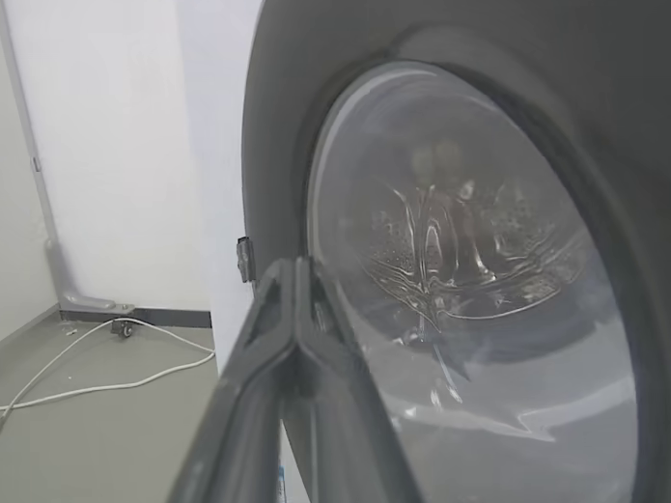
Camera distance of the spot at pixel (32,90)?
1.102 m
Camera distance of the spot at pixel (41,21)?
1.037 m
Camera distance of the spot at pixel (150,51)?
1.031 m
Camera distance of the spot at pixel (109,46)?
1.038 m
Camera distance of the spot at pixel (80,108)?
1.102 m
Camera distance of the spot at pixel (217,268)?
0.533 m
